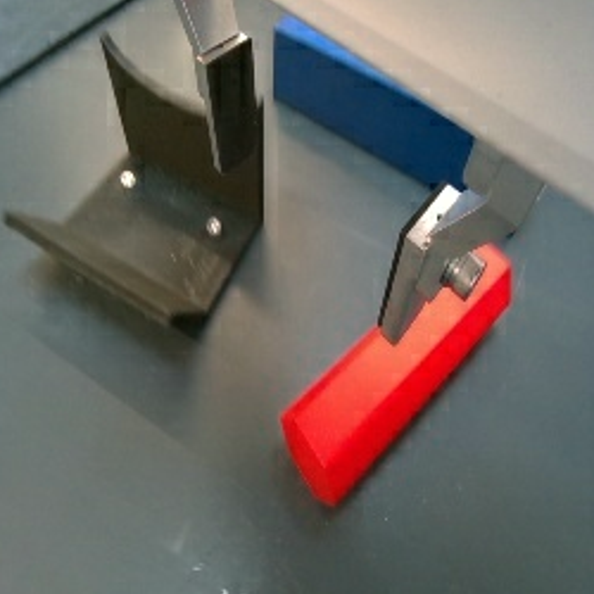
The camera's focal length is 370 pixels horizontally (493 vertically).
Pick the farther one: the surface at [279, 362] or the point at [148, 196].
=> The point at [148, 196] is the more distant one.
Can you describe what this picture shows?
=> A gripper's two metal fingers hang over a grey surface holding a red block, a dark bracket with two screws, and a blue block.
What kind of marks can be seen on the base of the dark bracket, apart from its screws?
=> Light scuffs or scratches
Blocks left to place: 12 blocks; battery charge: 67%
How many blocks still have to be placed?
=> There are 12 blocks left to place.
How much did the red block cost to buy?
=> The photo can't tell me what the red block cost.
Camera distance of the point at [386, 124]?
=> It's about 0.300 m away.
